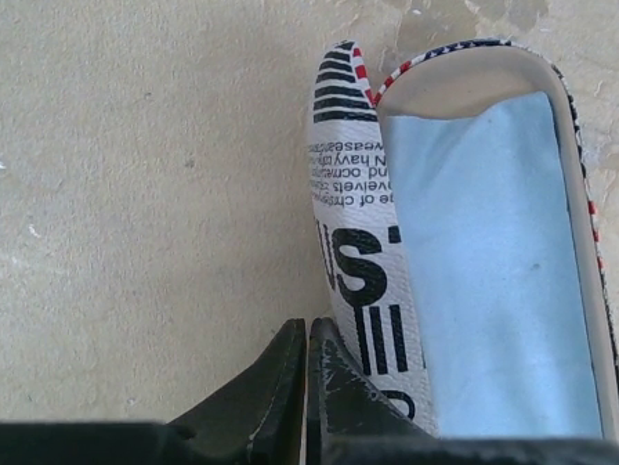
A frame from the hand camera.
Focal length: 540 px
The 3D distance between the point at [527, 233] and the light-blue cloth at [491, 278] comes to 0.02 m.
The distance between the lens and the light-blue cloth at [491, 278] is 0.17 m.
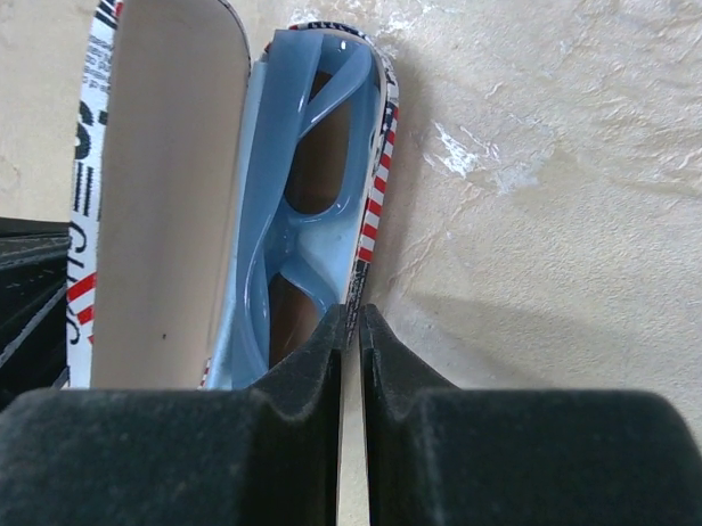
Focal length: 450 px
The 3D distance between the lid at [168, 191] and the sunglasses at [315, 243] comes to 0.05 m.
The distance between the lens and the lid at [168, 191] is 0.13 m.
